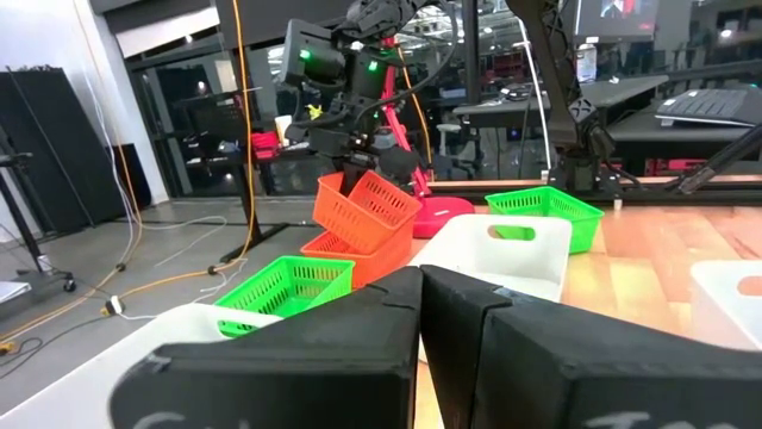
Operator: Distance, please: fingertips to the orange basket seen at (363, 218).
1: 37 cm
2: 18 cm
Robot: 1
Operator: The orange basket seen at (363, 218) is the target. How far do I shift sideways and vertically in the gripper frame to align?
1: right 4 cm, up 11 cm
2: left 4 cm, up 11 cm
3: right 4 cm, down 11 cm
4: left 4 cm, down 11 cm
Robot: 4
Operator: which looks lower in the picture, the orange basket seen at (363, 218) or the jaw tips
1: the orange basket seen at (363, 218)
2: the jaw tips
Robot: 2
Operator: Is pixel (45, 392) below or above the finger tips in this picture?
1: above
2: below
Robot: 2
